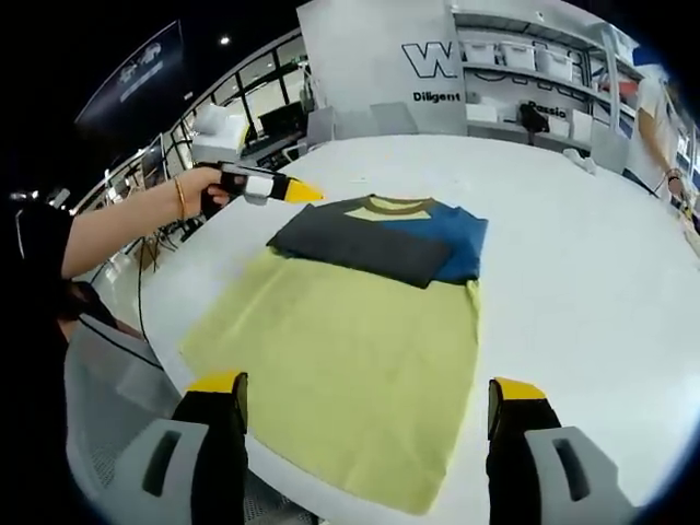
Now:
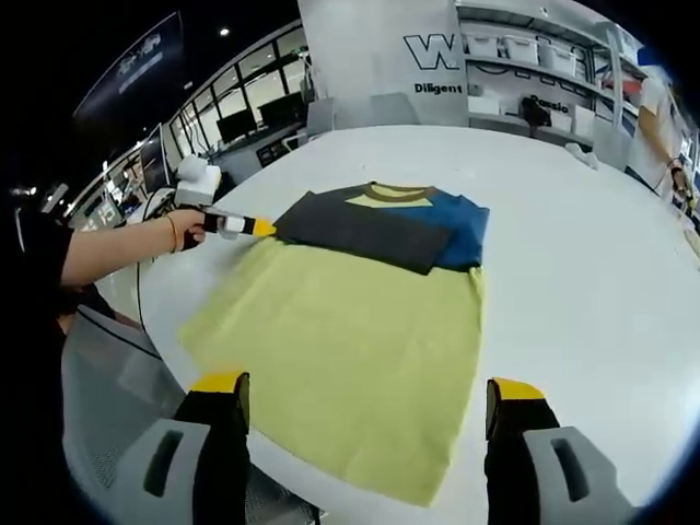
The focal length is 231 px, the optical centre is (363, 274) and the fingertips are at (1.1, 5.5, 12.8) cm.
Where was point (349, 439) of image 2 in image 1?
[347, 449]
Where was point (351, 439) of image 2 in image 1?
[350, 448]
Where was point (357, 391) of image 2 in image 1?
[356, 402]
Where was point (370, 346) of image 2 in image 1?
[369, 358]
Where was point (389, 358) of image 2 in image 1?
[388, 370]
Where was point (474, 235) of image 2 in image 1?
[472, 248]
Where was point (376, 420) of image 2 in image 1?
[375, 431]
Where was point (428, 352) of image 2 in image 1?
[425, 364]
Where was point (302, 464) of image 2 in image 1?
[303, 474]
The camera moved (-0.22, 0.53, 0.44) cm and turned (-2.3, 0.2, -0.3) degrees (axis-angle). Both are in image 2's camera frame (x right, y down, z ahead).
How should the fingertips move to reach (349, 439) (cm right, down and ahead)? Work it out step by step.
In image 1: (347, 449)
Lens distortion: too large to triangulate
Depth by eye ≈ 15.3 cm
Right of the camera ≈ -1.1 cm
Down from the camera ≈ 13.4 cm
From the fingertips = (right, down, depth) - fingertips = (-1.1, 13.4, 15.3) - (1.1, 5.5, 12.8) = (-2.2, 7.9, 2.5) cm
Between the fingers? no
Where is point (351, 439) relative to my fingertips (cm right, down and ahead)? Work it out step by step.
In image 1: (350, 448)
Lens distortion: too large to triangulate
Depth by eye ≈ 15.3 cm
Right of the camera ≈ -0.9 cm
Down from the camera ≈ 13.4 cm
From the fingertips = (right, down, depth) - fingertips = (-0.9, 13.4, 15.3) - (1.1, 5.5, 12.8) = (-2.0, 7.9, 2.5) cm
Between the fingers? no
